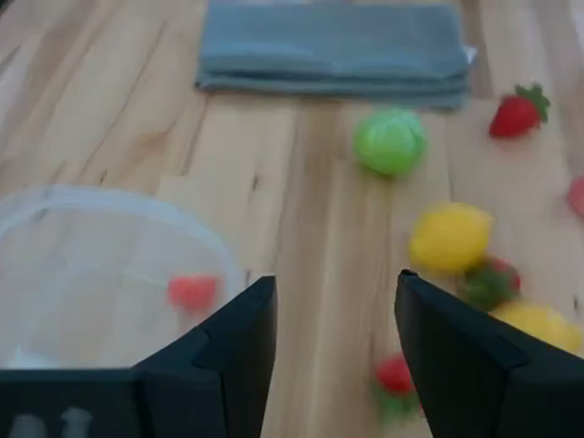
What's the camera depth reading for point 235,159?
31.1 centimeters

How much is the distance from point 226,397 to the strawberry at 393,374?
16.9 centimeters

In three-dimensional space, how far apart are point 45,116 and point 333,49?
25.7 centimeters

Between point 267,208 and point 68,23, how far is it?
29.9 centimeters

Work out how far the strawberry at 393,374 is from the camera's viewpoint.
20.6 centimeters

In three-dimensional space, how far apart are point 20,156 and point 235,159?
17.3 centimeters

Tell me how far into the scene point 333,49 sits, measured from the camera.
35.5 centimeters

